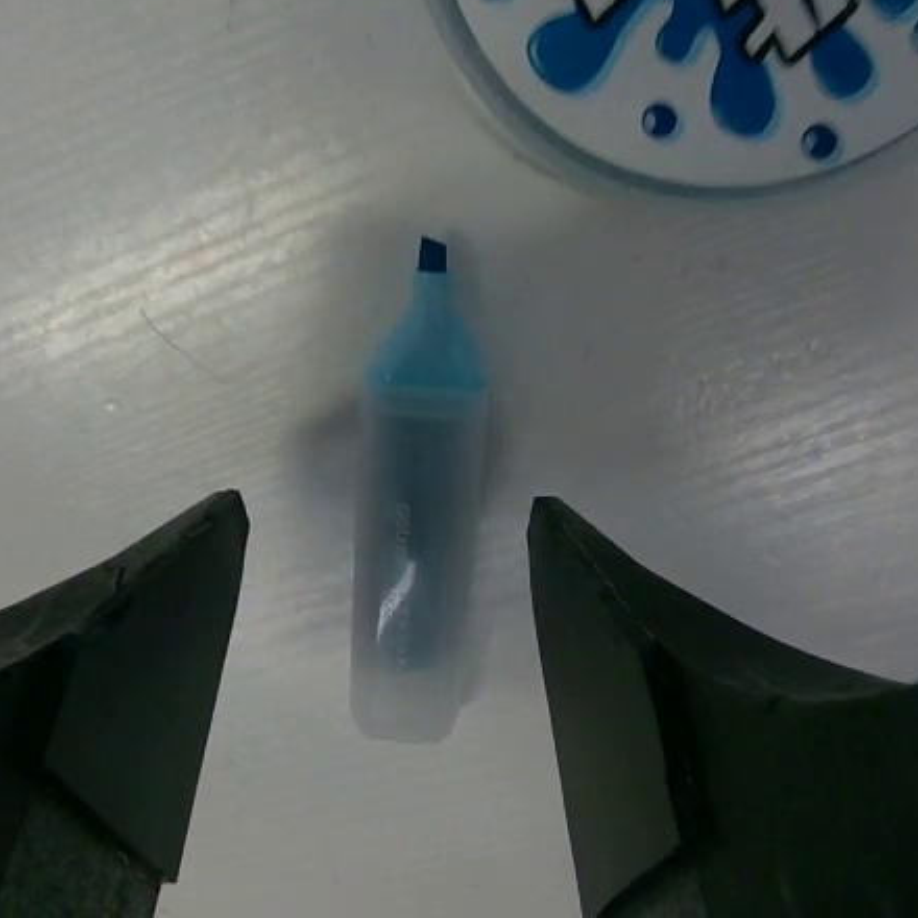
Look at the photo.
Q1. how much further does the gripper need to advance to be level with the pale blue tube near [426, 384]
A1. Roughly 1.9 cm.

Q2. What's the sideways correction so the jaws line up with the pale blue tube near [426, 384]?
A2. 0.8 cm to the right.

